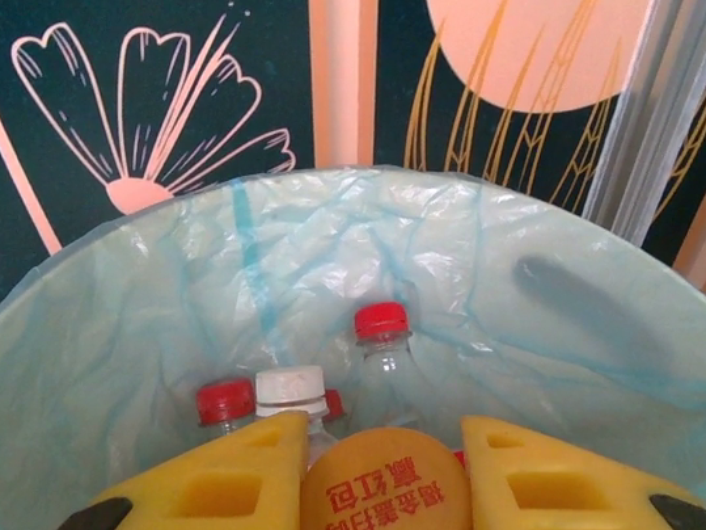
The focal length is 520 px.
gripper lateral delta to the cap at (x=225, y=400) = left 0.077m
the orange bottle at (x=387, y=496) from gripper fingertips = 0.018m
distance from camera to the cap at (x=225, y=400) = 0.261m
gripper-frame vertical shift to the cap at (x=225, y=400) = down 0.111m
